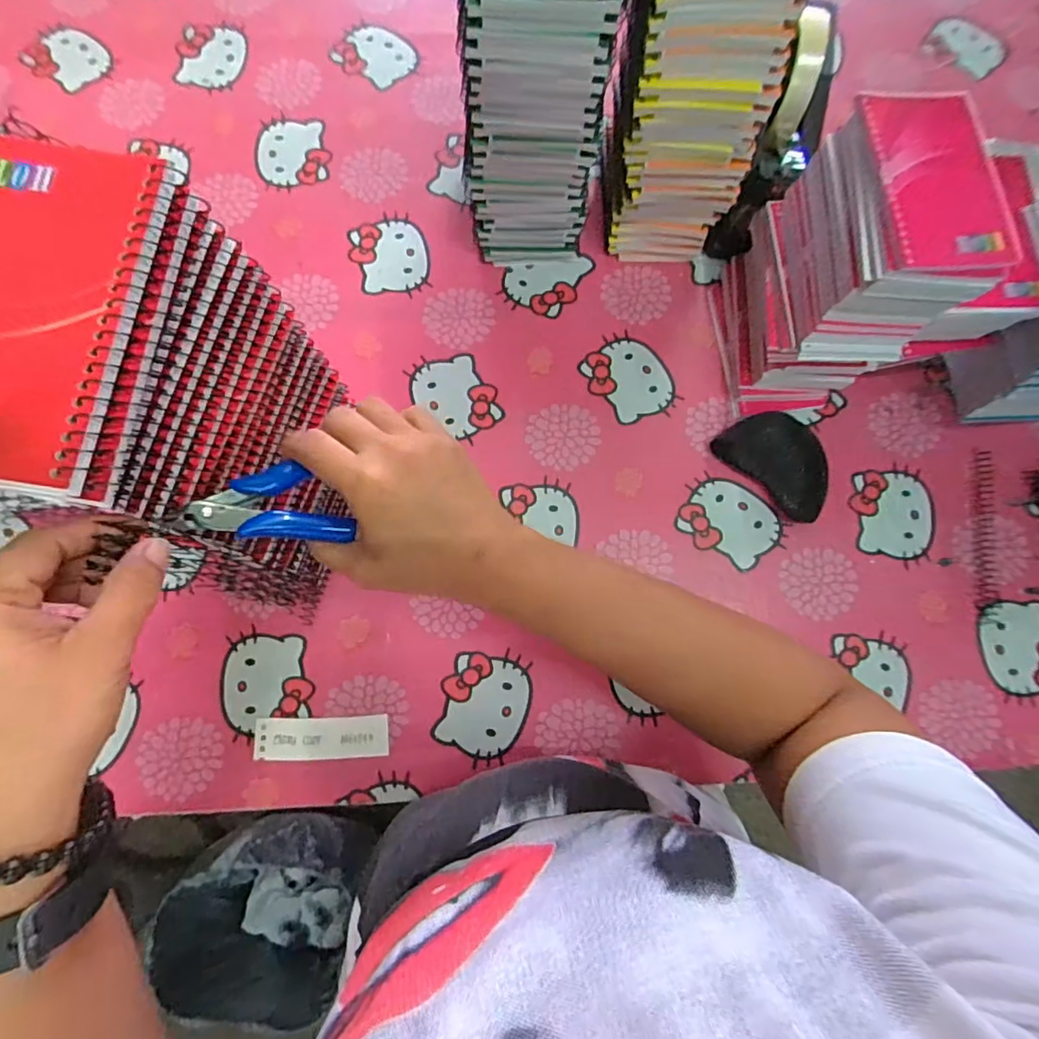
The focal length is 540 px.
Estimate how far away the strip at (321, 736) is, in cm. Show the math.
Endpoints: (253, 741), (389, 736)
Actual size: about 11.1 cm
Apparent size = sqrt((389 - 253)^2 + (741 - 736)^2) = 136 px
Depth = focal length * actual size / apparent size = 540 * 11.1 / 136 = 44.1 cm
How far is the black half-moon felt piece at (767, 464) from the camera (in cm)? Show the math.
Endpoints: (719, 432), (818, 517)
Actual size: about 11.5 cm
Apparent size = sqrt((818 - 719)^2 + (517 - 432)^2) = 130 px
Depth = focal length * actual size / apparent size = 540 * 11.5 / 130 = 47.8 cm
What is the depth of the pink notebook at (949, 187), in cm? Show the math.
Endpoints: (917, 95), (963, 273)
Actual size: about 12.1 cm
Apparent size = sqrt((963 - 917)^2 + (273 - 95)^2) = 184 px
Depth = focal length * actual size / apparent size = 540 * 12.1 / 184 = 35.5 cm
